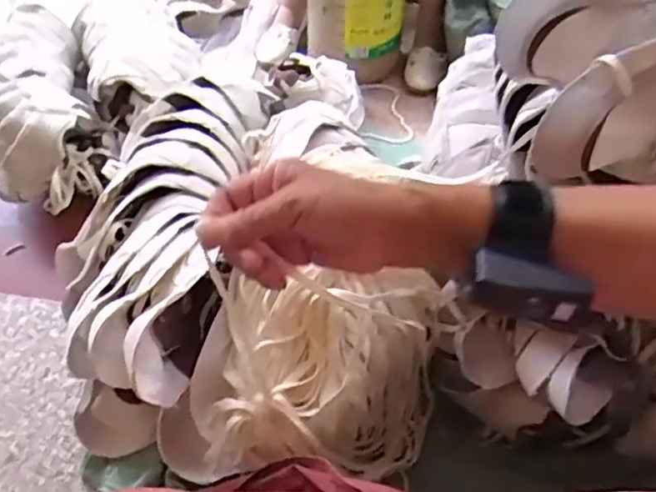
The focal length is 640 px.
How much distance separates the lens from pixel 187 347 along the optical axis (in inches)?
27.73

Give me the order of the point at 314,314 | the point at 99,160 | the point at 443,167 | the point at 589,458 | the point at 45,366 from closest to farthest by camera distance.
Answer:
1. the point at 314,314
2. the point at 443,167
3. the point at 589,458
4. the point at 45,366
5. the point at 99,160

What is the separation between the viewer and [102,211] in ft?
2.521

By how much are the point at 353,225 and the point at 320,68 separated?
0.853m

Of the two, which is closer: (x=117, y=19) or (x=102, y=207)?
(x=102, y=207)

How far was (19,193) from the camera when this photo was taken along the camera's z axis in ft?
3.294

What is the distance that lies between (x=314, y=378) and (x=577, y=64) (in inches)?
14.30

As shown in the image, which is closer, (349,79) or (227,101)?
(227,101)

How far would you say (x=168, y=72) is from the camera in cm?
103.7

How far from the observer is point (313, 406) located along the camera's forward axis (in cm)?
62.4

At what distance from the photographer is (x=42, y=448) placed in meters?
0.837

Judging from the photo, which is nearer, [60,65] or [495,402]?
[495,402]

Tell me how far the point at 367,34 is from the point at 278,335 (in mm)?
942

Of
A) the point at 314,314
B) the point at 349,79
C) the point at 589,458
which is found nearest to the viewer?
the point at 314,314

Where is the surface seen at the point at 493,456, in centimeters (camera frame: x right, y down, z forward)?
(20.7, 26.5, 81.6)

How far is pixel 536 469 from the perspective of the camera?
2.645 feet

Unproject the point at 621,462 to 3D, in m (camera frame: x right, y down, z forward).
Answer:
(0.354, 0.261, 0.789)

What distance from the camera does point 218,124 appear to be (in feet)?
2.680

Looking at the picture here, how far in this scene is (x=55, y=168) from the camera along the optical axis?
97.9 cm

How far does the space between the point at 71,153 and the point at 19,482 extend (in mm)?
473

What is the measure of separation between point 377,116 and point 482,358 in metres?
0.787

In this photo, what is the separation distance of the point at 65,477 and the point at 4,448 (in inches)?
3.96

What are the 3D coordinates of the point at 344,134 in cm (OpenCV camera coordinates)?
(2.1, -14.5, 83.6)
